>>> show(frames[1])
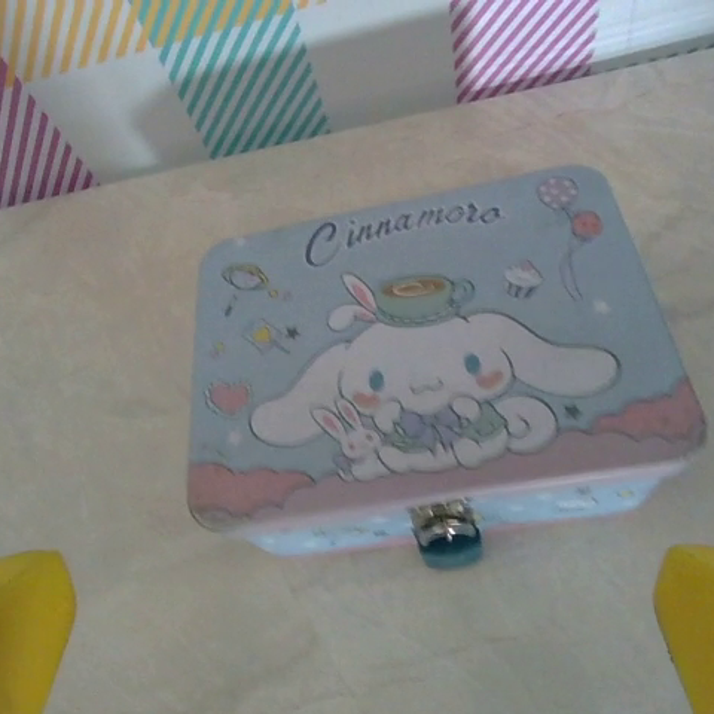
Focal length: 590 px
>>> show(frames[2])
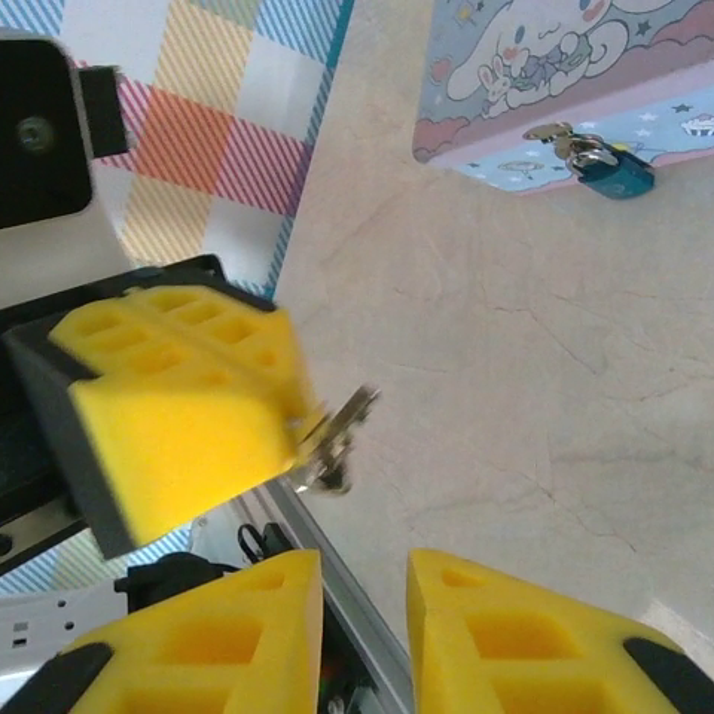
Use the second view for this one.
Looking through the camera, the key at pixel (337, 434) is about 103 mm away.
